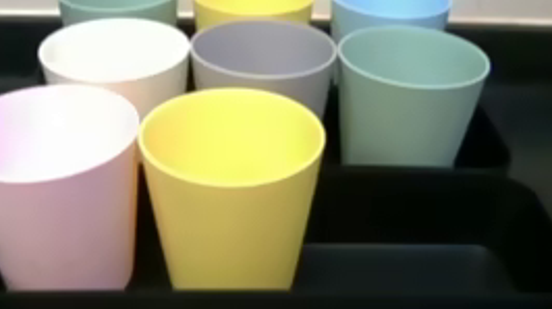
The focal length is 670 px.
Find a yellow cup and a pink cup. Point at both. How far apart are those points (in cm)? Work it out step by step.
Yellow cup: at (231, 139), depth ≈ 30.2 cm
Pink cup: at (42, 142), depth ≈ 29.1 cm
Gap across the image ≈ 8.1 cm
Depth gap = 30.2 − 29.1 = 1.1 cm
Distance = √(gap across the image² + depth gap²) = √(8.1² + 1.1²) = 8.2 cm
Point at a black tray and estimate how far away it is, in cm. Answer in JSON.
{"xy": [438, 266], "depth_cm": 33.8}
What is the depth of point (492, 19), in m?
0.488
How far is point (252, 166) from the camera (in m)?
0.306
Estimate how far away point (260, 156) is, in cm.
30.2
